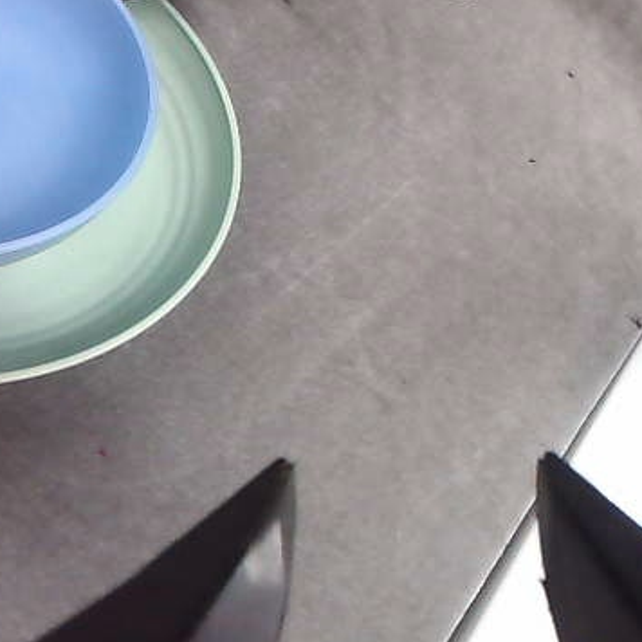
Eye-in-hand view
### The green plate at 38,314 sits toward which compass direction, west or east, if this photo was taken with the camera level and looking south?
east

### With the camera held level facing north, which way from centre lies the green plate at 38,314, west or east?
west

